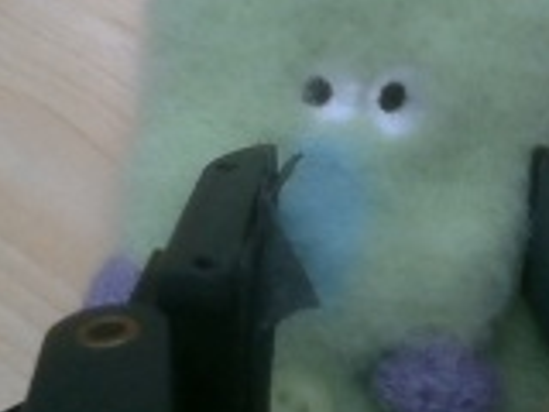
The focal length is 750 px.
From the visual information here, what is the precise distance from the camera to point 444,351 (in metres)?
0.10

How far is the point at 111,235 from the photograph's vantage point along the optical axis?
13.3cm

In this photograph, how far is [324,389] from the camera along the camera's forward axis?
0.11 meters

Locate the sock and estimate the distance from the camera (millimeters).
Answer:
[382, 242], 110 millimeters

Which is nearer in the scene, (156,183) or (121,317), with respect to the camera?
(121,317)

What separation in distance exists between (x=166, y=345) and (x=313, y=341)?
0.04 meters

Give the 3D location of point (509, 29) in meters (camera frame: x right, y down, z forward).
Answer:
(0.036, -0.027, 0.111)

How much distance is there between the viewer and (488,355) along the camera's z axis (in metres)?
0.09

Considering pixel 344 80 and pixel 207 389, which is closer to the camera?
pixel 207 389

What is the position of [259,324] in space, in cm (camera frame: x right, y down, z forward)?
(-0.1, 1.2, 8.0)

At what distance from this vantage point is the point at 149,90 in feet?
0.41

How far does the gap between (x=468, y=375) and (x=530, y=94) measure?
4.1 centimetres

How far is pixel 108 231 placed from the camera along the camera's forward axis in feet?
0.44

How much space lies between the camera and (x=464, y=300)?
94 millimetres

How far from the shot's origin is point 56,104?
0.14 metres

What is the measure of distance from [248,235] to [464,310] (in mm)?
32

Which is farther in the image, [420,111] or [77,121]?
[77,121]
